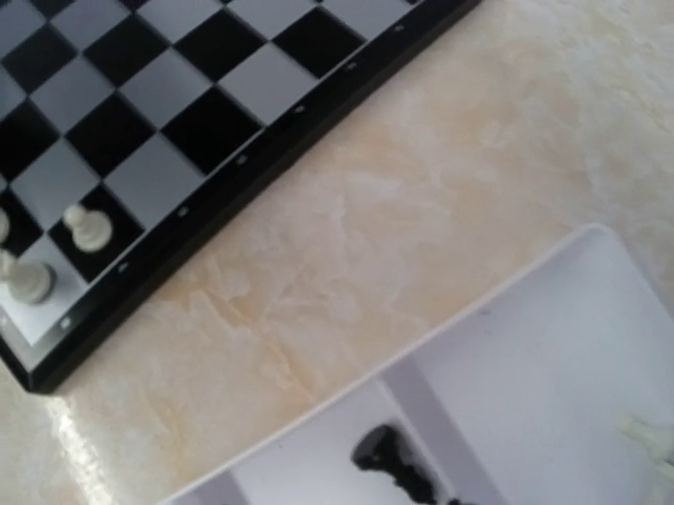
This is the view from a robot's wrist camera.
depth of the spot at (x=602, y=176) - 0.235 m
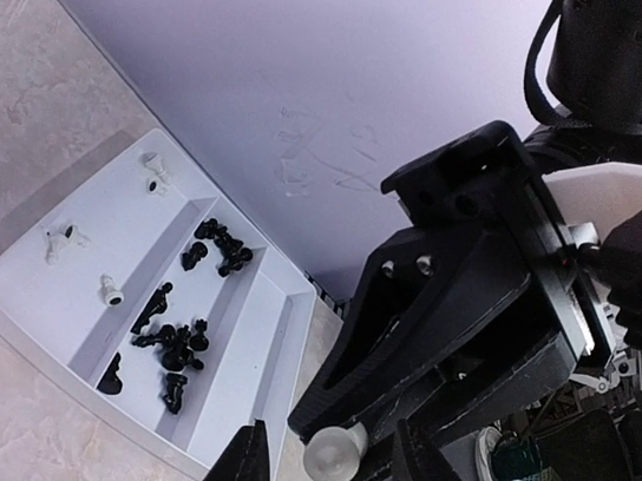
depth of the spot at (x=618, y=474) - 1.276 m
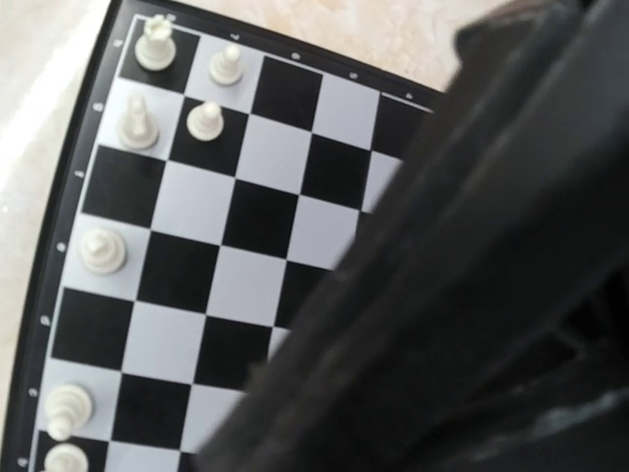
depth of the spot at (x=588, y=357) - 0.071 m
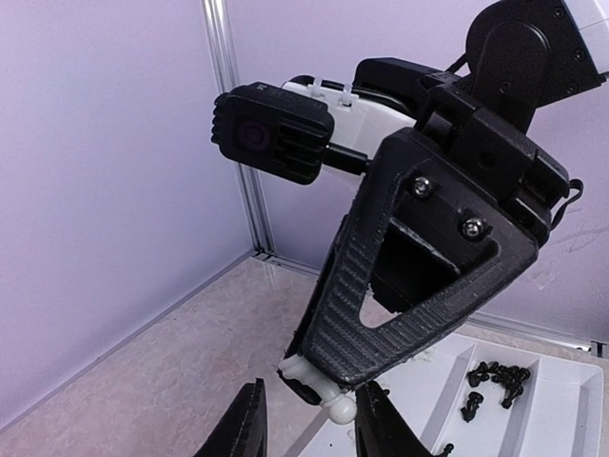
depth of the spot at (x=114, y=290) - 0.476 m
